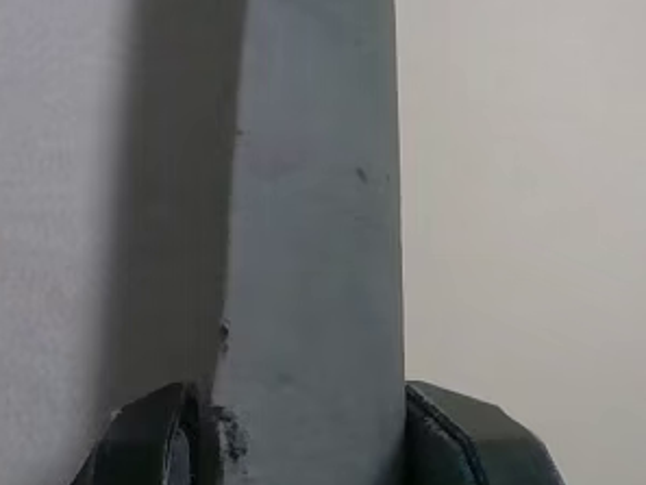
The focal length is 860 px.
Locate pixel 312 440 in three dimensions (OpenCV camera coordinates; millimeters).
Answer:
(-1, 19, 81)

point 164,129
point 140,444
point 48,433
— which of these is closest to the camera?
point 140,444

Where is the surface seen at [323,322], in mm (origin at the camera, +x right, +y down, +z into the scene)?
(0, 8, 88)

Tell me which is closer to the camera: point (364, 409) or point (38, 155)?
point (364, 409)

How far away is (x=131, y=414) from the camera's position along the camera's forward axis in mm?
85

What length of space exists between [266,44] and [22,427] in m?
0.055

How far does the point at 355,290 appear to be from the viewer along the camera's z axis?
92 millimetres

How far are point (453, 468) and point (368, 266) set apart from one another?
0.026 meters

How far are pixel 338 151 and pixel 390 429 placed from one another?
3.3 centimetres

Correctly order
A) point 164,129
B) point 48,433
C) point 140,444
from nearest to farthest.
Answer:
point 140,444
point 48,433
point 164,129

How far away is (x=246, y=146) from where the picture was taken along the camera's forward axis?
98mm

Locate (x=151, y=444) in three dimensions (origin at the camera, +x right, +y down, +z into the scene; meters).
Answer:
(-0.016, 0.018, 0.076)

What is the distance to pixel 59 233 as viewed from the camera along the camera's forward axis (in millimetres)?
114

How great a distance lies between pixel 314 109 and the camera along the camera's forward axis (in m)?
0.102

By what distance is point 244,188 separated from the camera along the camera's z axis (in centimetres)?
9.6

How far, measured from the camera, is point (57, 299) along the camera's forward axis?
109 millimetres

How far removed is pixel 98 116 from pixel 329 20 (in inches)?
1.44

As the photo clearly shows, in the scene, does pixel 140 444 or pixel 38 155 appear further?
pixel 38 155

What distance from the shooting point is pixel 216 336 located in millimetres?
89

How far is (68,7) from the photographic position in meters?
0.131
